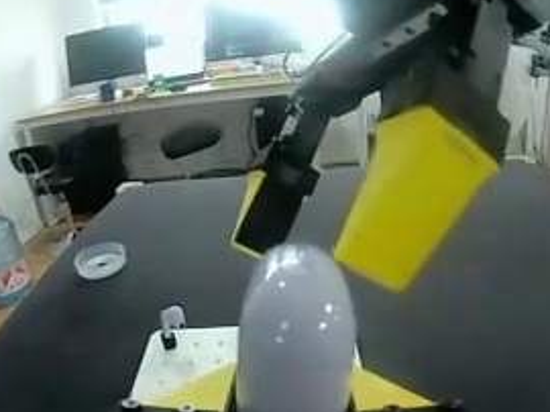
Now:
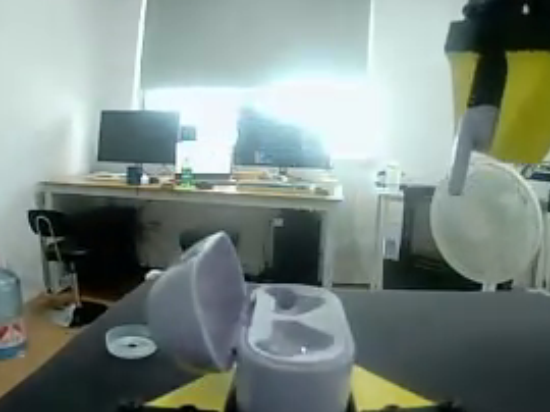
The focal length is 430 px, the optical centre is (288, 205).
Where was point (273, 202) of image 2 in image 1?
[251, 93]
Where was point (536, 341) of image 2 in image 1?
[517, 212]
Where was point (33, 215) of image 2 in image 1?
[15, 155]
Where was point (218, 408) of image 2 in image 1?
on the gripper
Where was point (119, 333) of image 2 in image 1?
[89, 254]
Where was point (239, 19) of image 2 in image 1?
out of view
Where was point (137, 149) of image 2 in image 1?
[107, 67]
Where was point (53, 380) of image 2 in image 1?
[31, 316]
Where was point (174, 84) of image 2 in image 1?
out of view
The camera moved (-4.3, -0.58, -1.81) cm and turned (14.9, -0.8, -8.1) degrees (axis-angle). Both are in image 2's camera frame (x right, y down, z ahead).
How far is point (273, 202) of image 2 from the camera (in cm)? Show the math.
Same point in image 1: (251, 93)
Lens distortion: small
Without the rotation = (251, 93) rotated by (-14.9, 0.8, 8.1) degrees = (266, 203)
Disparity in x = 266 - 273 = -7 px, too small to triangulate
Estimated depth ≈ 201.7 cm
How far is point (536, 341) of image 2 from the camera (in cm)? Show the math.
Same point in image 1: (517, 212)
Lens distortion: too large to triangulate
Estimated depth ≈ 46.4 cm
